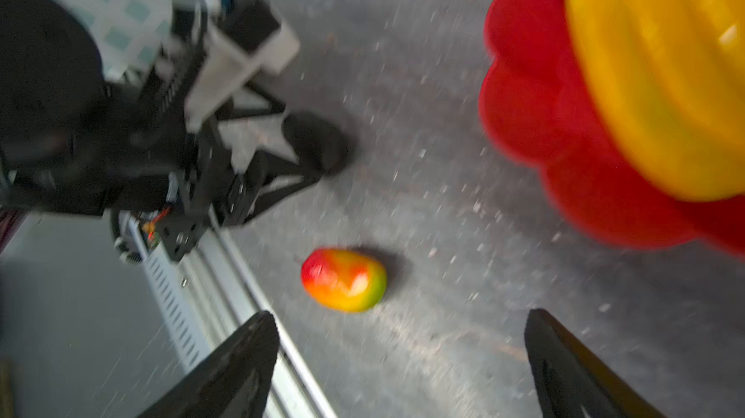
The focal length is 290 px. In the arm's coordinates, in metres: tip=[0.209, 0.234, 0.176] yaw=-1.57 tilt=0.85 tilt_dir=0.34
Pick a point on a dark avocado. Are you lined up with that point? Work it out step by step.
Dark avocado: pixel (317, 141)
Where the gripper would land, going straight down: (469, 293)
Error right in the image ~ -0.127 m
Error up in the image ~ 0.129 m
Image right, in the arm's axes = (cos(yaw), sin(yaw)) = (cos(-1.57), sin(-1.57)) = (0.001, -1.000)
Image up, in the arm's axes = (-sin(yaw), cos(yaw)) = (1.000, 0.001)
Move = error right * image right + error up * image up = -0.127 * (0.001, -1.000) + 0.129 * (1.000, 0.001) = (0.129, 0.127) m
Target = tip + move = (0.209, 0.234) + (0.129, 0.127) = (0.338, 0.361) m
Length of the move = sqrt(0.129**2 + 0.127**2) = 0.181 m
Lined up (within 0.02 m)? 0.181 >= 0.02, so no
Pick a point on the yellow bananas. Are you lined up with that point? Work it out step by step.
Yellow bananas: pixel (691, 77)
Where the gripper would land, going straight down: (469, 293)
Error right in the image ~ 0.163 m
Error up in the image ~ 0.130 m
Image right, in the arm's axes = (cos(yaw), sin(yaw)) = (cos(-1.57), sin(-1.57)) = (0.001, -1.000)
Image up, in the arm's axes = (-sin(yaw), cos(yaw)) = (1.000, 0.001)
Move = error right * image right + error up * image up = 0.163 * (0.001, -1.000) + 0.130 * (1.000, 0.001) = (0.130, -0.163) m
Target = tip + move = (0.209, 0.234) + (0.130, -0.163) = (0.339, 0.071) m
Length of the move = sqrt(0.130**2 + (-0.163)**2) = 0.208 m
Lined up (within 0.02 m)? 0.208 >= 0.02, so no
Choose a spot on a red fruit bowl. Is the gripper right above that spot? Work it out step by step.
Red fruit bowl: pixel (530, 118)
Where the gripper would land, going straight down: (469, 293)
Error right in the image ~ 0.064 m
Error up in the image ~ 0.129 m
Image right, in the arm's axes = (cos(yaw), sin(yaw)) = (cos(-1.57), sin(-1.57)) = (0.001, -1.000)
Image up, in the arm's axes = (-sin(yaw), cos(yaw)) = (1.000, 0.001)
Move = error right * image right + error up * image up = 0.064 * (0.001, -1.000) + 0.129 * (1.000, 0.001) = (0.129, -0.064) m
Target = tip + move = (0.209, 0.234) + (0.129, -0.064) = (0.338, 0.170) m
Length of the move = sqrt(0.129**2 + (-0.064)**2) = 0.144 m
Lined up (within 0.02 m)? 0.144 >= 0.02, so no
